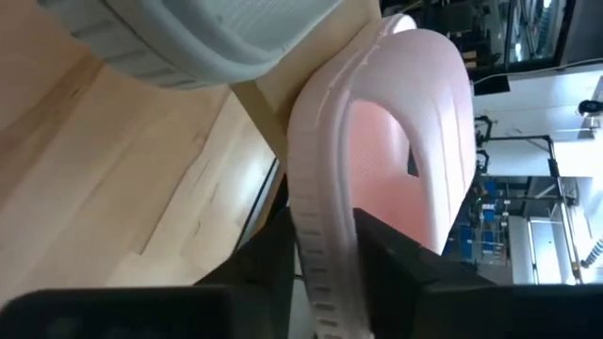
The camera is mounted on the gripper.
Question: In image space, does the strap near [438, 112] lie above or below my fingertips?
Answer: In the image, the strap near [438, 112] is above the fingertips.

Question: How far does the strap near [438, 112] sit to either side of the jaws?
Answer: 41 millimetres to the right, more or less.

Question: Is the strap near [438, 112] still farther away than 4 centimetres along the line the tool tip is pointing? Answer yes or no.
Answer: No.

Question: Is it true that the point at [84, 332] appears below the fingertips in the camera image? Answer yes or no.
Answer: Yes.

